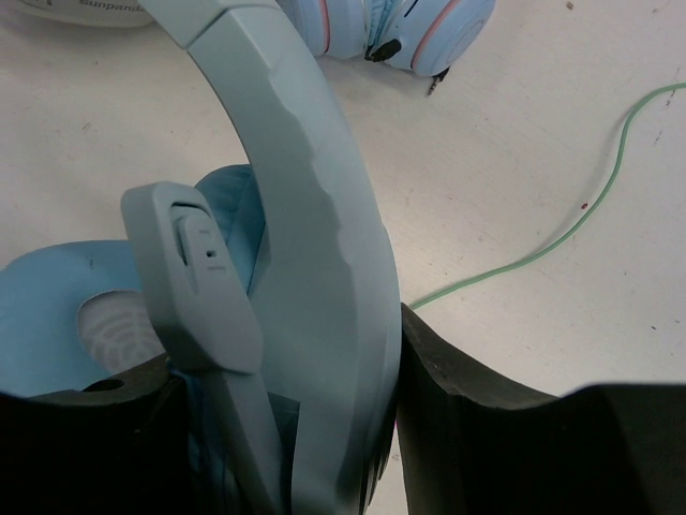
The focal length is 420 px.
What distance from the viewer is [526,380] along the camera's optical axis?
0.331m

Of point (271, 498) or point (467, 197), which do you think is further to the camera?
point (467, 197)

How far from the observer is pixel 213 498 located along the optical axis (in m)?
0.086

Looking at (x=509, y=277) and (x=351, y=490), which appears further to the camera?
(x=509, y=277)

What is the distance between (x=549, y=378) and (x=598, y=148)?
7.41 inches

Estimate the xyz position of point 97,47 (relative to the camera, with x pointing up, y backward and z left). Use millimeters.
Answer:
(152, -292, 173)

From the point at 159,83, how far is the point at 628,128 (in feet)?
1.198

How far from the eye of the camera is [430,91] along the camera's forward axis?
314 millimetres

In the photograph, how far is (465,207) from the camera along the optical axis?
323 mm

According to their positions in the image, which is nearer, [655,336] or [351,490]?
[351,490]

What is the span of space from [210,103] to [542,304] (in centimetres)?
29.5

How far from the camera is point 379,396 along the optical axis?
9.2cm

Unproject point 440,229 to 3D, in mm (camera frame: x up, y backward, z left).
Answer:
(27, -321, -74)

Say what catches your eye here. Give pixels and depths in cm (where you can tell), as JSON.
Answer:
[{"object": "cup", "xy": [64, 311]}, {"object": "headband", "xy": [311, 215], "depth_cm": 7.7}]

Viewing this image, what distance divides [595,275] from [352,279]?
1.069ft

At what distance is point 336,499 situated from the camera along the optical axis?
0.085 metres

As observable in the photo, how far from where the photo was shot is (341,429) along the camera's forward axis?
0.084 m

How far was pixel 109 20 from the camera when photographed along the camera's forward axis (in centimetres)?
26.2
